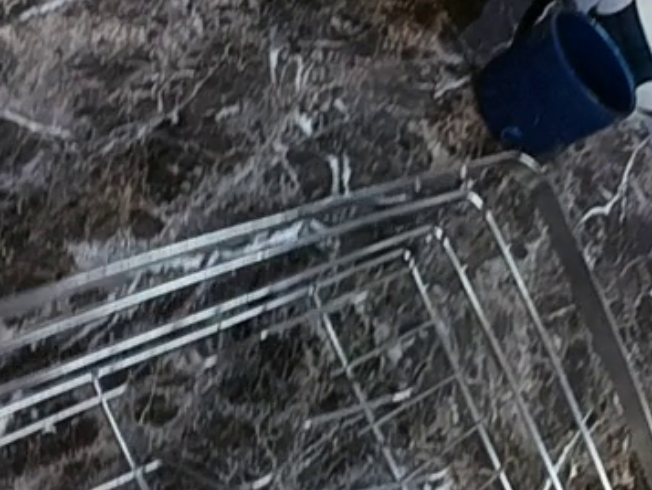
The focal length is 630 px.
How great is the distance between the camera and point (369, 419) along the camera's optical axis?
30.9 centimetres

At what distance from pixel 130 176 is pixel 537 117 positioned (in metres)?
0.27

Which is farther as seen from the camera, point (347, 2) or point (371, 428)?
point (347, 2)

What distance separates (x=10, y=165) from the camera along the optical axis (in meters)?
0.26

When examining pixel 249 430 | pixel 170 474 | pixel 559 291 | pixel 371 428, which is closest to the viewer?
pixel 170 474

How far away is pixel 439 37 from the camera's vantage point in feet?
1.46

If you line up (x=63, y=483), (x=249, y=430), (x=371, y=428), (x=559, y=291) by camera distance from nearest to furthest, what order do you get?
(x=63, y=483) → (x=249, y=430) → (x=371, y=428) → (x=559, y=291)

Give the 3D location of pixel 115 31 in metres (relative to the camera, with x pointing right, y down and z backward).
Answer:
(-0.113, -0.113, -0.310)

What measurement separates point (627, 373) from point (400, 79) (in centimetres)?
24.2

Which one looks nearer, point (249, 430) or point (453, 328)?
point (249, 430)

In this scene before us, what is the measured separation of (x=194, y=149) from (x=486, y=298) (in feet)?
0.65

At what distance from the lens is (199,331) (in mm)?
282

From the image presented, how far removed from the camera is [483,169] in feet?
1.37

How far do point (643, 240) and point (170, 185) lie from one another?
1.340 ft

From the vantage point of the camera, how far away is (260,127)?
0.34 m

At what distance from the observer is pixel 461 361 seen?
1.154 ft

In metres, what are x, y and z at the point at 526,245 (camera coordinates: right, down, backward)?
(0.137, 0.000, -0.415)

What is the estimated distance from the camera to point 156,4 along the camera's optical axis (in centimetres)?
32.8

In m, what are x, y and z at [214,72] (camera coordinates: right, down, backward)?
(-0.062, -0.094, -0.333)

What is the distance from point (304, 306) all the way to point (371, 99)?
146 mm

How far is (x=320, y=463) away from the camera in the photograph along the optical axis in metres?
0.29

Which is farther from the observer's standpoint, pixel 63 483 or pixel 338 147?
pixel 338 147

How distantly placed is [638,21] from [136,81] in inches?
14.18
